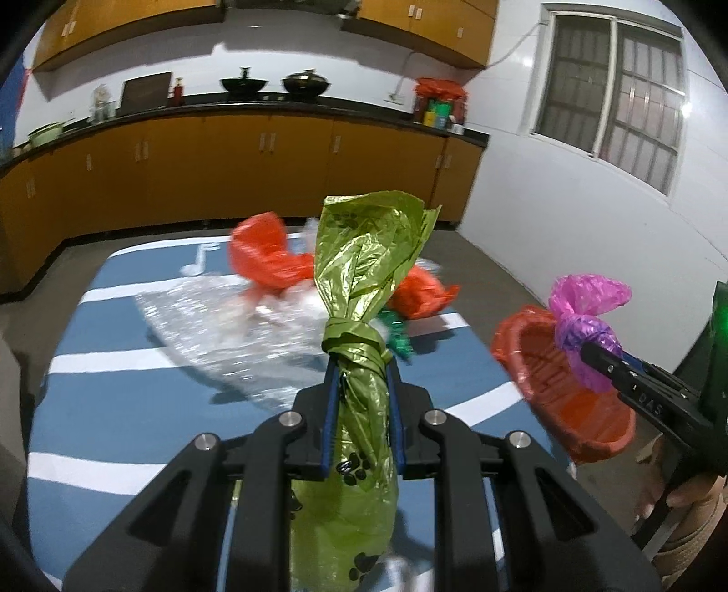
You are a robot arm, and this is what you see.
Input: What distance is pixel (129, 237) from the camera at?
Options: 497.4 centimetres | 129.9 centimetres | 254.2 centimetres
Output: 129.9 centimetres
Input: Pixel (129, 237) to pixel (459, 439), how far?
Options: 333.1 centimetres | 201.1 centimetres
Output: 201.1 centimetres
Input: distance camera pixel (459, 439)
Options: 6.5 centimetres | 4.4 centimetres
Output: 6.5 centimetres
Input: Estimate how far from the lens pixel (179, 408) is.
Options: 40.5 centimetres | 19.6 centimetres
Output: 19.6 centimetres
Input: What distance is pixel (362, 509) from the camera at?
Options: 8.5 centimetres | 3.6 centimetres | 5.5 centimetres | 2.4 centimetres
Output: 8.5 centimetres
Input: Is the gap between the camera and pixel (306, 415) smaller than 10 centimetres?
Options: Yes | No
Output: Yes
